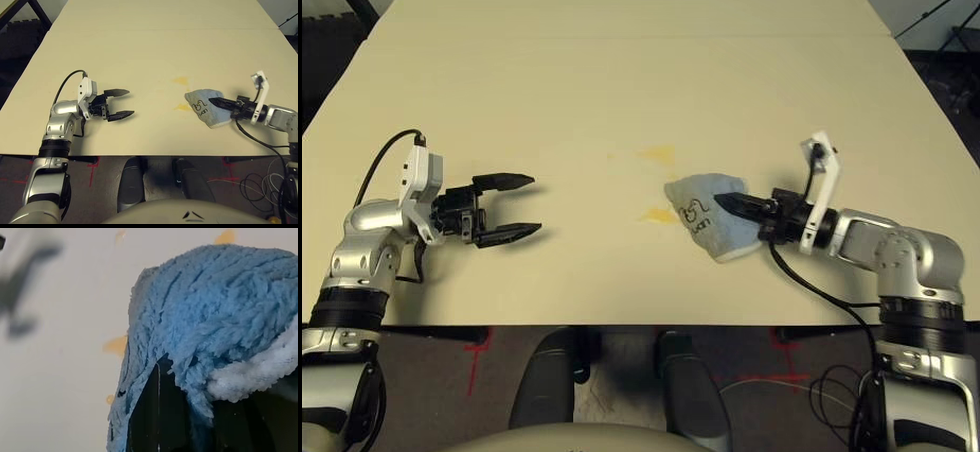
(1) What's the length of the vector from the rag at pixel 233,320 to the spot at 169,379? No need to be exact. Spell it out.
Solution: twenty-six millimetres
(2) Pick the farther one: the spot at 140,346 or the rag at pixel 233,320.
Solution: the spot at 140,346
(3) whats closer to the camera the spot at 220,292 or the spot at 127,382
Solution: the spot at 220,292
(4) How far does the spot at 197,273 lie from the point of view of this shot? No need to be exact. Spell it out.
Solution: one hundred seventeen millimetres
(5) Estimate the camera's range to the spot at 147,318. No need to be exact. Spell it out.
Solution: one hundred twenty-four millimetres
